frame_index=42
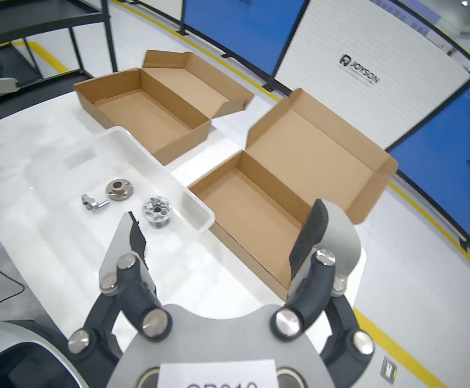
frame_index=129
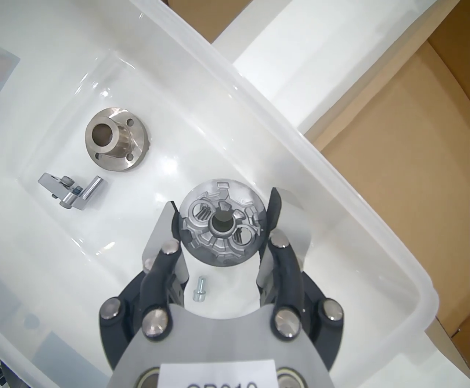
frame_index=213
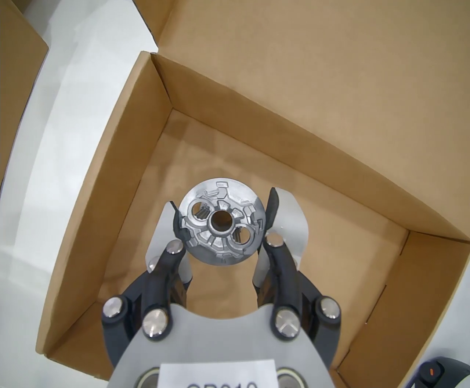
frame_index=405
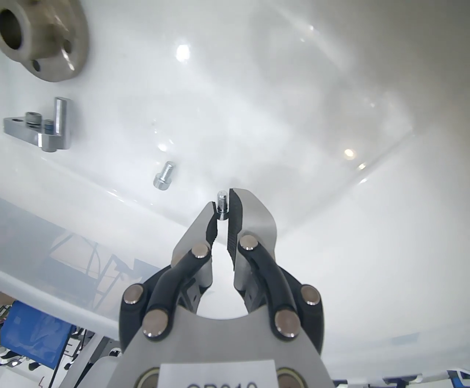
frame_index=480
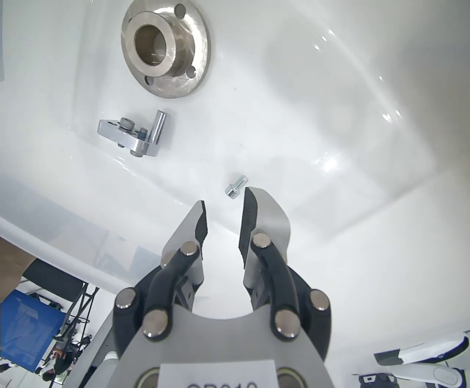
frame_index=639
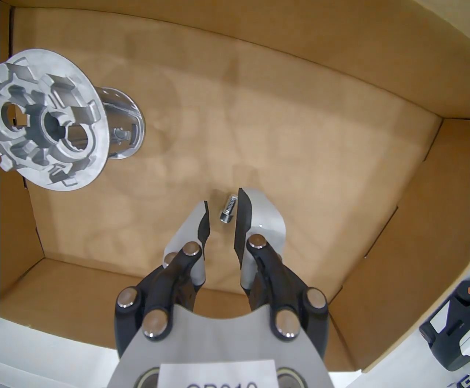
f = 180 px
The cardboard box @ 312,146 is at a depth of 0.13 metres.
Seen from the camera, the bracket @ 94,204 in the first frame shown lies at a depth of 0.35 metres.
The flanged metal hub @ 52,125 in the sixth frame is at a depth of 0.07 metres.
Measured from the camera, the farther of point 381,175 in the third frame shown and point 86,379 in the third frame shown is point 86,379 in the third frame shown.
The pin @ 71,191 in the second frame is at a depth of 0.15 metres.
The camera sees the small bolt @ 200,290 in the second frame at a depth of 0.17 metres.
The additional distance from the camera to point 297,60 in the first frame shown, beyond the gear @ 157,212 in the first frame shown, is 1.19 metres.
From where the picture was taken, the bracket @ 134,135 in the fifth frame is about 0.13 metres away.
